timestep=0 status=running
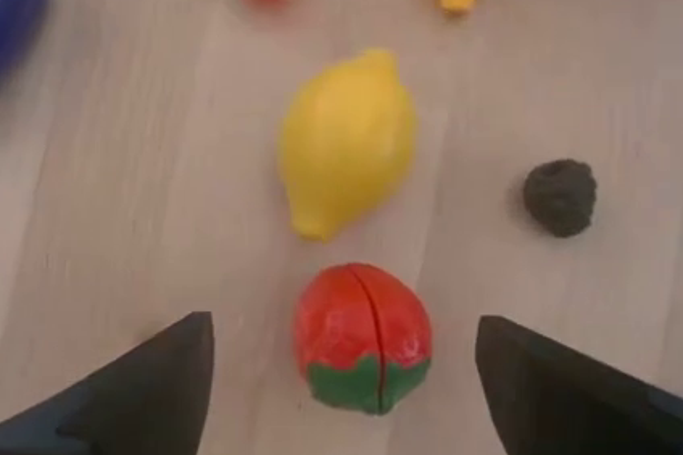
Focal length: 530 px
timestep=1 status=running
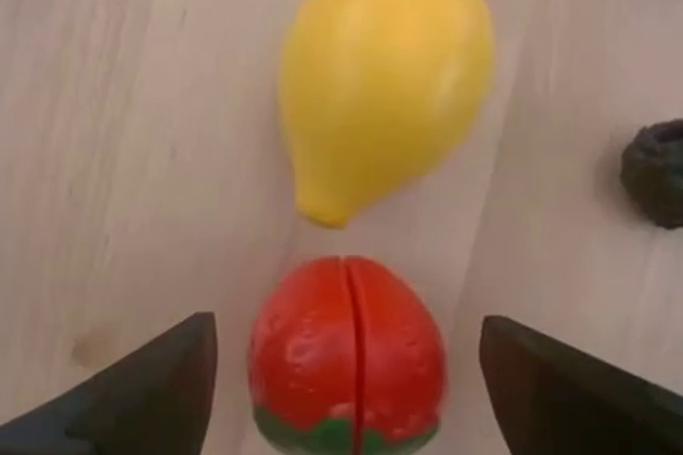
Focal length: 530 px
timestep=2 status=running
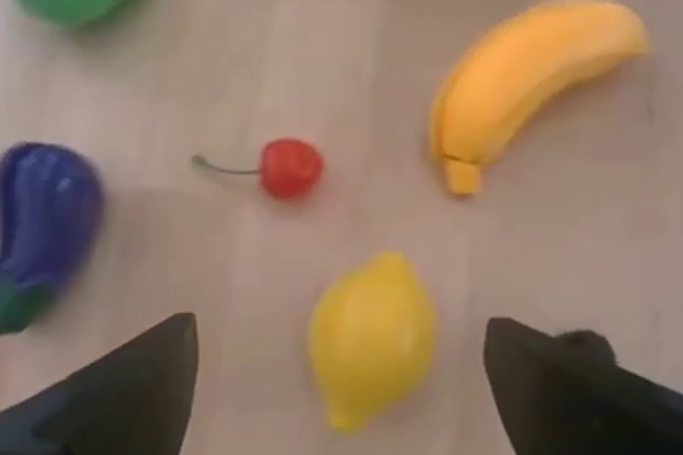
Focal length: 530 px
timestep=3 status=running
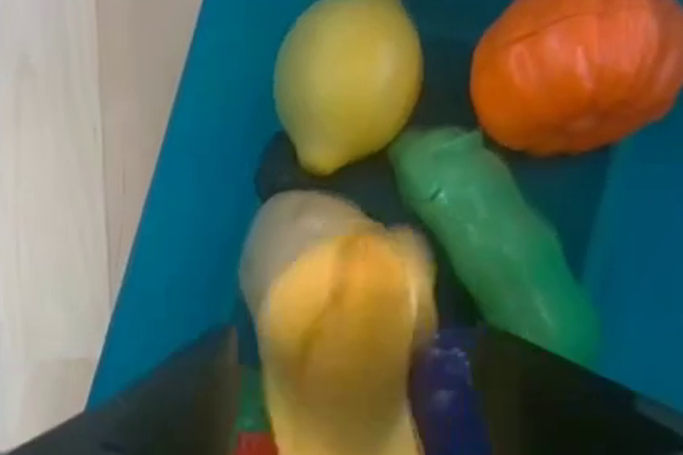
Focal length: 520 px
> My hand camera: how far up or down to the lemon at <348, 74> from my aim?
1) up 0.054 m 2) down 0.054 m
1
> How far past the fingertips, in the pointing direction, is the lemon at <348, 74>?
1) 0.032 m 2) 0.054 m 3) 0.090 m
2
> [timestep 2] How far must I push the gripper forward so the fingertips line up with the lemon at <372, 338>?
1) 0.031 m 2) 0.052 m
2
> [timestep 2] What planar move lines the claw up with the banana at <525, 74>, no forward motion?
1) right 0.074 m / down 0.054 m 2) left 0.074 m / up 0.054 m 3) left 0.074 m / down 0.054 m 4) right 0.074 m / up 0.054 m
4
